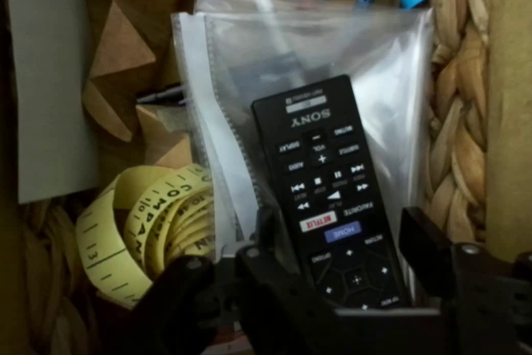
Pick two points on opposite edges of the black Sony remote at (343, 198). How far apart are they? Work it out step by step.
True size ≈ 4.3 cm
Edges: (284, 215), (378, 189)
Size in pixels = √((378 − 284)² + (215 − 189)²) = 98 px
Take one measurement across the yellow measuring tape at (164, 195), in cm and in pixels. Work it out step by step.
True size ≈ 5.6 cm
Edges: (84, 269), (210, 181)
Size in pixels = √((210 − 84)² + (269 − 181)²) = 154 px
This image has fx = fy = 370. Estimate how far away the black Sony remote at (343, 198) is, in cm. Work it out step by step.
Distance = focal length × true size ÷ size in pixels = 370 × 4.3 ÷ 98 = 16.2 cm
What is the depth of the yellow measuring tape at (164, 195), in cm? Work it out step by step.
Distance = focal length × true size ÷ size in pixels = 370 × 5.6 ÷ 154 = 13.5 cm
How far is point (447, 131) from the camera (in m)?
0.166
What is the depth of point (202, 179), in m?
0.155
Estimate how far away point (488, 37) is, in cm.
15.1
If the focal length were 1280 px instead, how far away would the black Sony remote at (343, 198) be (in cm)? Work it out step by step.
Distance = focal length × true size ÷ size in pixels = 1280 × 4.3 ÷ 98 = 56.2 cm
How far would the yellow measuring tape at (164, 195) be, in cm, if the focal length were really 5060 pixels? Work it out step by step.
Distance = focal length × true size ÷ size in pixels = 5060 × 5.6 ÷ 154 = 184.0 cm
